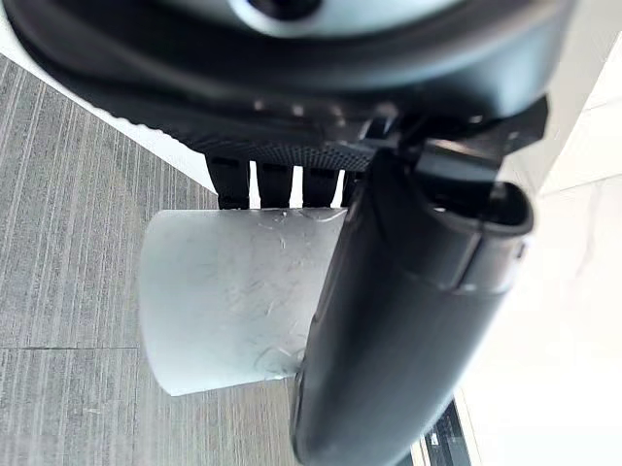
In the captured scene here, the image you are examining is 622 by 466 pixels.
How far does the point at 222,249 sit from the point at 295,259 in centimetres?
2.3

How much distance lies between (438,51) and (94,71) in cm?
5.2

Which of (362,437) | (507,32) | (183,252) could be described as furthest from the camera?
(183,252)

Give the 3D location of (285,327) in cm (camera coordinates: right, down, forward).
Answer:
(-1.1, 2.3, 8.3)

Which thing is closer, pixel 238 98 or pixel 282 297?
pixel 238 98

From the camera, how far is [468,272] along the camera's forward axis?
0.156 ft

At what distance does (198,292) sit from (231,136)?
4.7 centimetres

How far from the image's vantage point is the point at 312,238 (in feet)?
0.30

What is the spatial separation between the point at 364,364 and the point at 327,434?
0.02 meters

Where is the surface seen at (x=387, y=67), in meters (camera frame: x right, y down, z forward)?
(0.009, -0.027, 0.044)

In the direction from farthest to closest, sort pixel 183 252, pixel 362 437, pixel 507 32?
pixel 183 252, pixel 362 437, pixel 507 32

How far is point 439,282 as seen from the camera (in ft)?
0.16

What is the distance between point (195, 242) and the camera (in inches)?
3.54

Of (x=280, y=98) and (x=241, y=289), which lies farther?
(x=241, y=289)

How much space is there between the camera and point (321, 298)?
0.226 feet

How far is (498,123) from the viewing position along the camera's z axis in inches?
2.12

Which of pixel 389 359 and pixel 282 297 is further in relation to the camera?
pixel 282 297

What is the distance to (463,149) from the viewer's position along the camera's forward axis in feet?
0.17

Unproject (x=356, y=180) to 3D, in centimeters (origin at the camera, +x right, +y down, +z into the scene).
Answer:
(1.2, -2.4, 11.0)

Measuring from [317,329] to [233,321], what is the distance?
27 mm

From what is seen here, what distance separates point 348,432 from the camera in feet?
0.22

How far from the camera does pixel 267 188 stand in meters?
0.12

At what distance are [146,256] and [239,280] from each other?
0.096 feet
